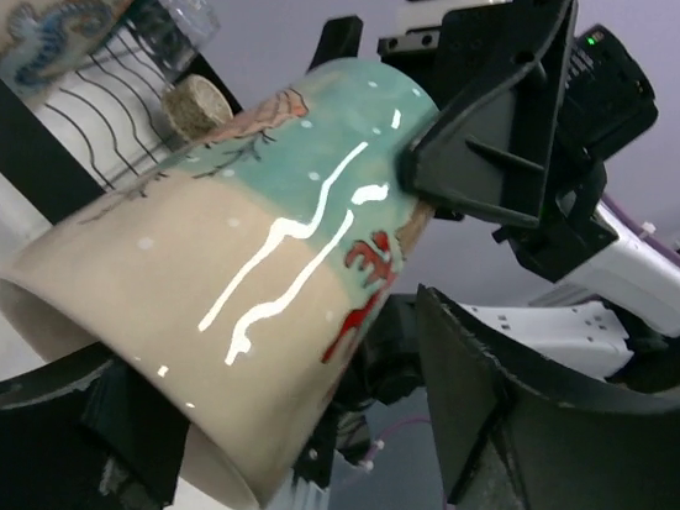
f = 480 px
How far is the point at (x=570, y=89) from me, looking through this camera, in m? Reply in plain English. The point at (x=570, y=89) is at a depth of 0.264 m.
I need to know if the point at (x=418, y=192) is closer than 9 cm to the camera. No
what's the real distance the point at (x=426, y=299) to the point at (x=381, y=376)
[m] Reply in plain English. The segment joining the point at (x=426, y=299) and the point at (x=381, y=376) has a length of 0.304 m.
